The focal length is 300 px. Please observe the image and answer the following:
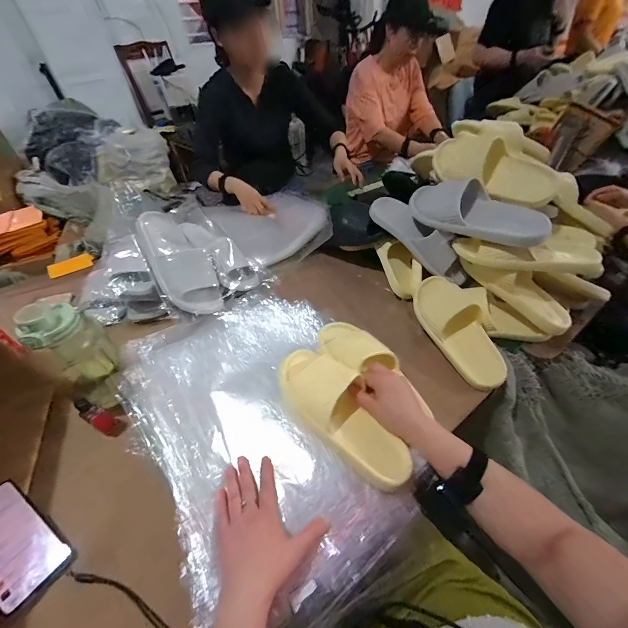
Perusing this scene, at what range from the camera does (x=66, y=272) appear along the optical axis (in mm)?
920

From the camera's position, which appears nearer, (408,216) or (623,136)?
(408,216)

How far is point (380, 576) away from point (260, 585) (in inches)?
6.71

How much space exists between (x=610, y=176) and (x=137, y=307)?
1.92 metres

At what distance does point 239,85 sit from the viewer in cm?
108.4

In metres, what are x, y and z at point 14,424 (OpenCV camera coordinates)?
(-0.512, 0.189, 0.532)

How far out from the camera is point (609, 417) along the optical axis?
63.4 centimetres

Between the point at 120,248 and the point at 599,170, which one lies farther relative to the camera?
the point at 599,170

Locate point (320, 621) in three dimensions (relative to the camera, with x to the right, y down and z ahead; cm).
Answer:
(0.8, 37.7, 37.3)

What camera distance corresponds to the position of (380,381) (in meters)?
0.48

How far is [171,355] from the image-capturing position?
58.2 centimetres

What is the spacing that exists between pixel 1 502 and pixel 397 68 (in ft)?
6.50

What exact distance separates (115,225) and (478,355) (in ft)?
2.94

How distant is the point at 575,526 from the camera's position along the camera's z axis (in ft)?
1.13

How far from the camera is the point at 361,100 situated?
1.46 metres

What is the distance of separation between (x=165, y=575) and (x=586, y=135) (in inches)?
70.95

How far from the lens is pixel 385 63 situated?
1467 mm

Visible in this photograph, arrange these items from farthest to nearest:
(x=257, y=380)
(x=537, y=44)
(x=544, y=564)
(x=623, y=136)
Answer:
(x=537, y=44), (x=623, y=136), (x=257, y=380), (x=544, y=564)

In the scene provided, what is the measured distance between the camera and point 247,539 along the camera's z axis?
15.05 inches

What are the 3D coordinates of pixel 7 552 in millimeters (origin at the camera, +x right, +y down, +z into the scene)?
(-410, 318, 418)

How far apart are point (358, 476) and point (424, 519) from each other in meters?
0.11

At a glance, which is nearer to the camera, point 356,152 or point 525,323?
point 525,323

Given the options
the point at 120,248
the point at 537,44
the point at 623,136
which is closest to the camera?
the point at 120,248
